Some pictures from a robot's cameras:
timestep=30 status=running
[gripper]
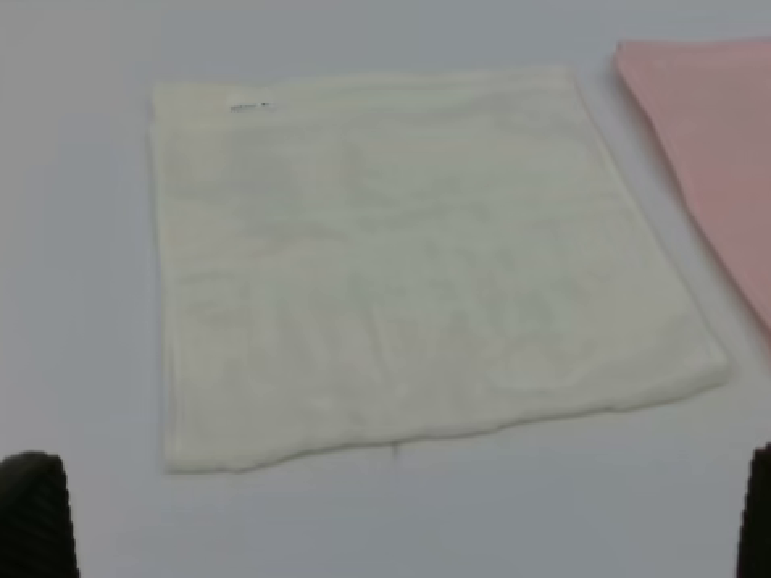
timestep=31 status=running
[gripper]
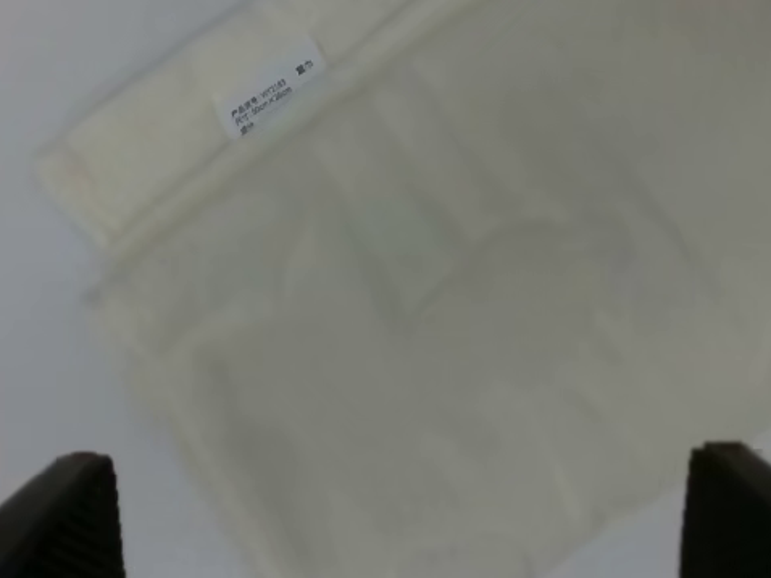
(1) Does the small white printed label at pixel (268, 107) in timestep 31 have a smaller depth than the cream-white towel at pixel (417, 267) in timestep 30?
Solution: Yes
